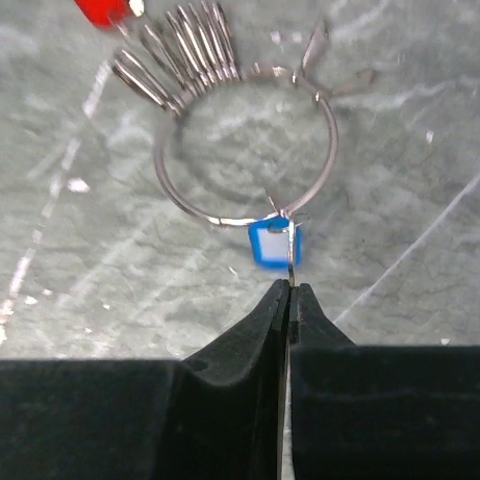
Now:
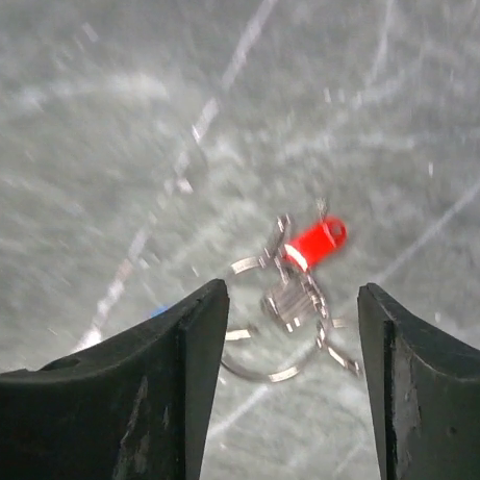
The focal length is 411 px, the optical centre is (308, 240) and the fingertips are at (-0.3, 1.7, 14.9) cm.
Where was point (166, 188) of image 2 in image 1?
[51, 192]
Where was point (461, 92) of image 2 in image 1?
[470, 20]
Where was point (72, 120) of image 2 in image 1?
out of view
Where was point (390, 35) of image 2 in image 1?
out of view
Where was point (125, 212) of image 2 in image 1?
out of view
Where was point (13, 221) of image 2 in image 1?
out of view
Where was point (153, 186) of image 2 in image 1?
[33, 191]
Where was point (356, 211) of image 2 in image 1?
[327, 207]
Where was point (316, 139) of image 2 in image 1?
[263, 105]
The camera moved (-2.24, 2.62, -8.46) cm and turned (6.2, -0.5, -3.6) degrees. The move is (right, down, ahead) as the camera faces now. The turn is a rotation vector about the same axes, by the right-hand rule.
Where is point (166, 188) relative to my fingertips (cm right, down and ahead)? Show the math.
Same point in image 1: (51, 192)
Lens distortion: small
With the camera's turn undone = (51, 192) rotated by (-6.2, 0.5, 3.6) degrees = (60, 221)
Disparity in x = 60 − 166 = -106 px
Pixels from centre = 60 − 308 = -248 px
Depth = (focal length × move right − pixels from centre × move ahead) ÷ disparity = (411 × (-2.24) − (-248) × (-8.46)) ÷ (-106) = (-920.64 − 2098.08) ÷ (-106) = -3018.72 ÷ (-106) = 28.5 cm
Right of the camera = (x − centre x) × depth ÷ focal length = (166 − 308) × 28.5 ÷ 411 = -9.8 cm
Down from the camera = (y − centre y) × depth ÷ focal length = (188 − 240) × 28.5 ÷ 411 = -3.6 cm
Offset = (right, down, depth) − fingertips = (-9.8, -3.6, 28.5) − (-0.3, 1.7, 14.9) = (-9.5, -5.3, 13.6) cm
Between the fingers? no
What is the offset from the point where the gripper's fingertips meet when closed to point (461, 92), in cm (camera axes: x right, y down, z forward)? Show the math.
Same point in image 1: (470, 20)
Lens distortion: small
With the camera's turn undone = (470, 20) rotated by (-6.2, 0.5, 3.6) degrees = (478, 84)
Disparity in x = 478 − 461 = 17 px
Pixels from centre = 478 − 308 = 170 px
Depth = (focal length × move right − pixels from centre × move ahead) ÷ disparity = (411 × (-2.24) − 170 × (-8.46)) ÷ 17 = (-920.64 − (-1438.2)) ÷ 17 = 517.56 ÷ 17 = 30.4 cm
Right of the camera ≈ 11.5 cm
Down from the camera ≈ -11.1 cm
Offset = (right, down, depth) − fingertips = (11.5, -11.1, 30.4) − (-0.3, 1.7, 14.9) = (11.8, -12.8, 15.5) cm
Between the fingers? no
